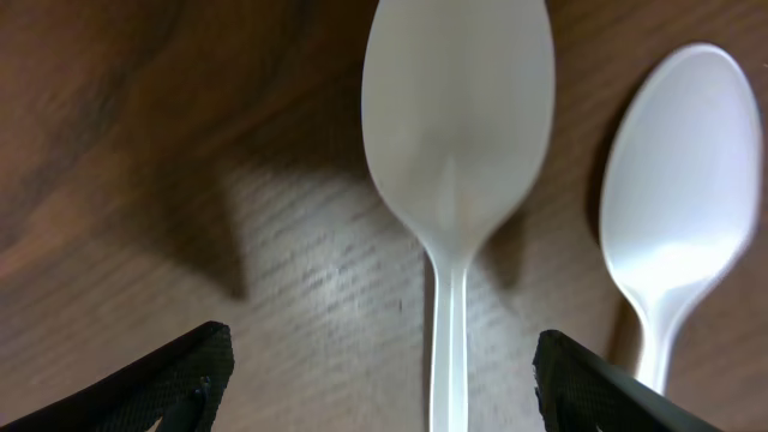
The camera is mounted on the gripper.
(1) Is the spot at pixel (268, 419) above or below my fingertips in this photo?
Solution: below
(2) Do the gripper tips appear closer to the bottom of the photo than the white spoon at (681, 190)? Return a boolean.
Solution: true
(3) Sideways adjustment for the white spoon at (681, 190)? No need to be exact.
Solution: right 7cm
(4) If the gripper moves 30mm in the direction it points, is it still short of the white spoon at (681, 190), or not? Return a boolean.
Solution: false
